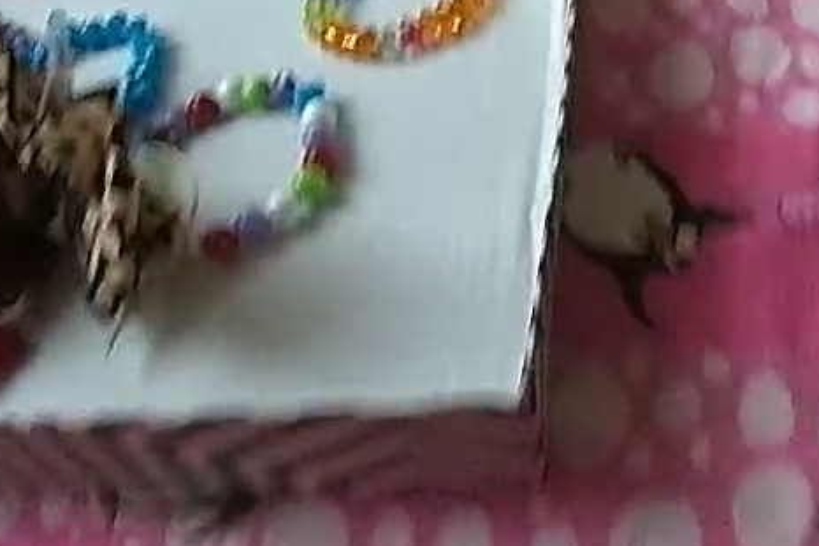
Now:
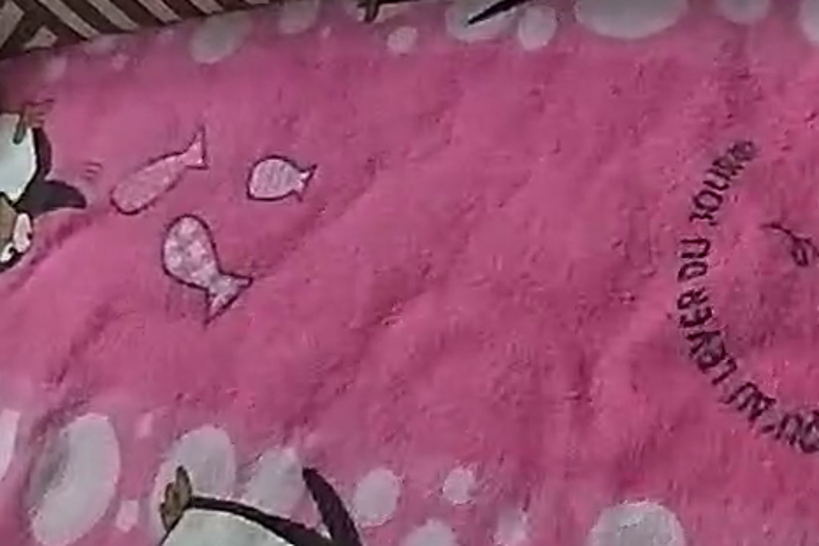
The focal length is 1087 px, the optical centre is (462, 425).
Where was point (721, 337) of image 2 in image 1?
out of view
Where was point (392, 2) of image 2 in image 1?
[127, 508]
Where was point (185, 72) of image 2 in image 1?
out of view
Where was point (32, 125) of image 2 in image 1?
out of view
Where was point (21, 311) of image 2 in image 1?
out of view
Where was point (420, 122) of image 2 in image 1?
out of view
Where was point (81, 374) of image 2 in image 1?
out of view
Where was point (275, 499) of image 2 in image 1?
out of view
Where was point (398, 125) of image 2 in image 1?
out of view
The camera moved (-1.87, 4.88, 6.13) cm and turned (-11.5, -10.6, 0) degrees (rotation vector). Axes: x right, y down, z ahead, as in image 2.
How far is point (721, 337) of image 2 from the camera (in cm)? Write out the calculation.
Match in image 1: out of view, so can't triangulate
Estimated depth: about 14.6 cm
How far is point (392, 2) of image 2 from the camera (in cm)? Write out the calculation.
Match in image 1: (127, 508)
Lens distortion: too large to triangulate
Estimated depth: about 19.1 cm
